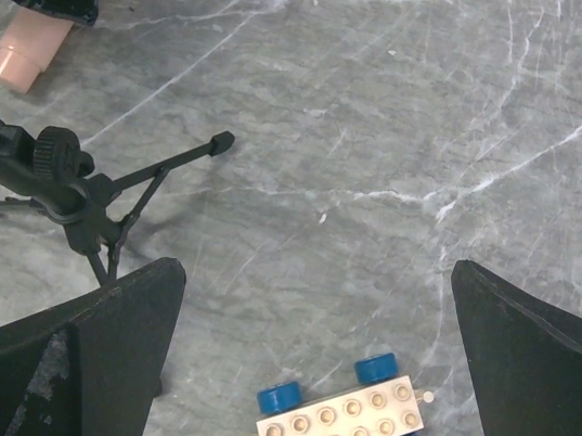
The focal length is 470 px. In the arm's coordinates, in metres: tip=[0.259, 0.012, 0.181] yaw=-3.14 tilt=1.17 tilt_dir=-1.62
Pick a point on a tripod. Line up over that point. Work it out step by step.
Tripod: at (41, 166)
Where the gripper would land: (294, 314)
Gap right in the picture ≈ -0.098 m
Gap up in the picture ≈ 0.038 m
Picture right, in the arm's axes = (cos(yaw), sin(yaw)) = (cos(-3.14), sin(-3.14)) = (-1.000, -0.002)
Picture up, in the arm's axes = (-sin(yaw), cos(yaw)) = (0.002, -1.000)
Move = gap right · picture right + gap up · picture up = -0.098 · (-1.000, -0.002) + 0.038 · (0.002, -1.000) = (0.098, -0.038) m
Target = tip + move = (0.259, 0.012) + (0.098, -0.038) = (0.357, -0.026) m
Length of the move = √(0.098² + (-0.038)²) = 0.105 m
Already lined up (within 0.02 m)? 0.105 ≥ 0.02, so no
